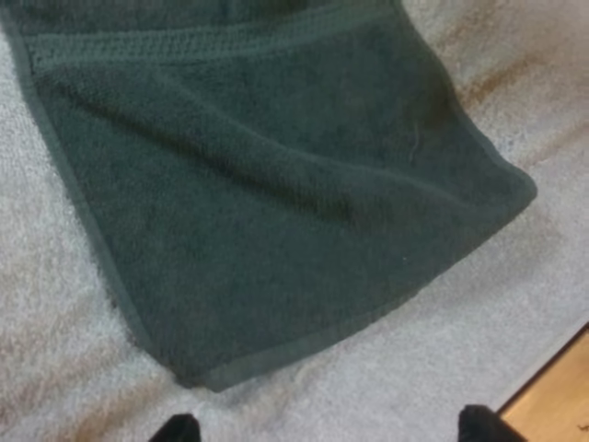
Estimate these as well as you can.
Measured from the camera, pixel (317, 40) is 40 centimetres away.
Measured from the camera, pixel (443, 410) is 38 centimetres away.
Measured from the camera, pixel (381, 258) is 38 centimetres away.
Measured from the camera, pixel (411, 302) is 39 centimetres away.
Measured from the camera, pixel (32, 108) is 33 centimetres away.
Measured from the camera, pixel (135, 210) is 33 centimetres away.
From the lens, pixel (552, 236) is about 44 centimetres away.
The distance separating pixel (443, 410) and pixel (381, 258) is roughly 11 centimetres.
